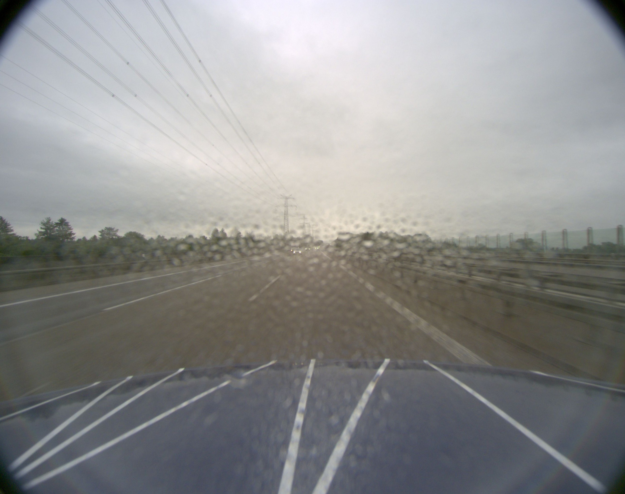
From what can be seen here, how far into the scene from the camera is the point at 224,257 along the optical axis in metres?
37.0

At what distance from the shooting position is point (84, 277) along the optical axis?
1362 centimetres

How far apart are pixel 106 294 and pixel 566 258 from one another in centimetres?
3462

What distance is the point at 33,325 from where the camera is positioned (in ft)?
17.1

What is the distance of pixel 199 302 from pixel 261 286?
2820 millimetres

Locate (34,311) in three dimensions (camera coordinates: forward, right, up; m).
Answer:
(6.43, -8.18, -1.82)

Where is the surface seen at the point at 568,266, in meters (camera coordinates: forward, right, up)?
(20.32, 23.62, -1.58)

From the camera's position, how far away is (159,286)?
33.5 ft

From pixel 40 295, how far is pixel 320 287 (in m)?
11.2

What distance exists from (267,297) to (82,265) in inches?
603

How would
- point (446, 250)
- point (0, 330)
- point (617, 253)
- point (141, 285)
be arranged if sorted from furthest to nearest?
point (446, 250) > point (617, 253) > point (141, 285) > point (0, 330)

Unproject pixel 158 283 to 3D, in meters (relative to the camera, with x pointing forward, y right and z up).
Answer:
(11.11, -7.85, -1.74)

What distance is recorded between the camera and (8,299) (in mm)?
8239

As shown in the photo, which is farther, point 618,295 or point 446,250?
point 446,250

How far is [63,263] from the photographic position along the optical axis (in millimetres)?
13387

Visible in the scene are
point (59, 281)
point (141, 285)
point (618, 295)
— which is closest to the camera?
point (618, 295)

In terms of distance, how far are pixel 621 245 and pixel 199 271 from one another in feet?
113

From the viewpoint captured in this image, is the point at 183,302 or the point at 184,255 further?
the point at 184,255

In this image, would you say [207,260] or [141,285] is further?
[207,260]

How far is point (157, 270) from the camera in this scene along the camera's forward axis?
736 inches

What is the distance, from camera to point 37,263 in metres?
12.1

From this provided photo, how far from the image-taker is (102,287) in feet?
34.1

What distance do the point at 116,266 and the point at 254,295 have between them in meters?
14.3
